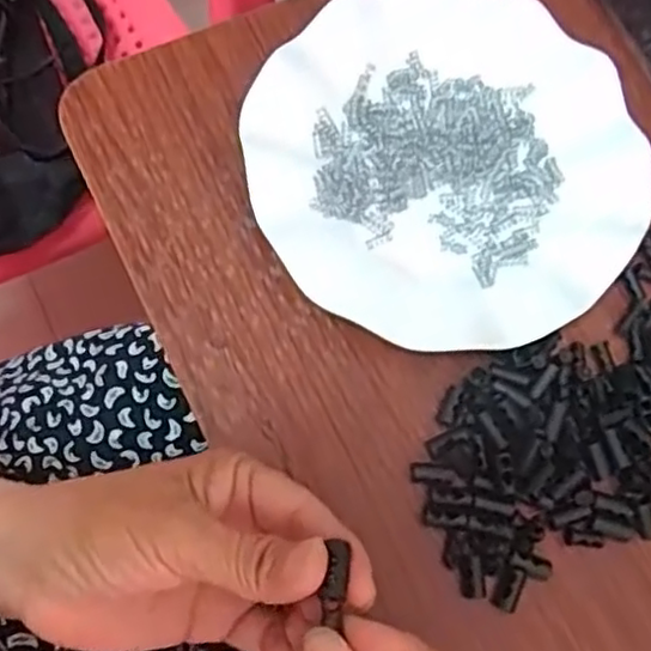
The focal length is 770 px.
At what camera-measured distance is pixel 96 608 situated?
0.27m

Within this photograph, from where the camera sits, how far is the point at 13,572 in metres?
0.26

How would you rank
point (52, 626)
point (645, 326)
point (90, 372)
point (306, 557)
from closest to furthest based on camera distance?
point (306, 557) < point (52, 626) < point (645, 326) < point (90, 372)

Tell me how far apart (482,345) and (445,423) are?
39 millimetres

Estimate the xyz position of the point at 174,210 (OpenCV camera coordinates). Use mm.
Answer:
(-73, -56, 378)

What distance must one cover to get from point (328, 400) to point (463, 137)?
0.15 m

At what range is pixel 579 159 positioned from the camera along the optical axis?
383 mm

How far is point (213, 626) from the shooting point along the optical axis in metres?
0.29

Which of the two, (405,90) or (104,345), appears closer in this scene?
(405,90)

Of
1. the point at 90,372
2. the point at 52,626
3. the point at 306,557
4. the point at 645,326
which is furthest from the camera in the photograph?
the point at 90,372

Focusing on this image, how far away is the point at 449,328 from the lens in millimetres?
349

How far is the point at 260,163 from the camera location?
0.36 metres

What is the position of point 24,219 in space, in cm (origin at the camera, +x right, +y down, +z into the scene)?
(-22.3, -7.8, 57.7)

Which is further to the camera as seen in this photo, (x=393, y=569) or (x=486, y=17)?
(x=486, y=17)

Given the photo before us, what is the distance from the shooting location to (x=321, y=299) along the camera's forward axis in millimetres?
350

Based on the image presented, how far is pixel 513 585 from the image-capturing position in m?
0.33

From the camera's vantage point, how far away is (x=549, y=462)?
0.33 meters

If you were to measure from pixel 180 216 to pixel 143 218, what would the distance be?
0.02m

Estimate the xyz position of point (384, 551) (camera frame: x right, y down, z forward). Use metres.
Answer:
(0.026, 0.099, 0.334)

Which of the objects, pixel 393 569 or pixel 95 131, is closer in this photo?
pixel 393 569

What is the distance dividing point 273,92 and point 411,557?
0.730ft

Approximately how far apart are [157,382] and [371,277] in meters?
0.15

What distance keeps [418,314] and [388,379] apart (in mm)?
35
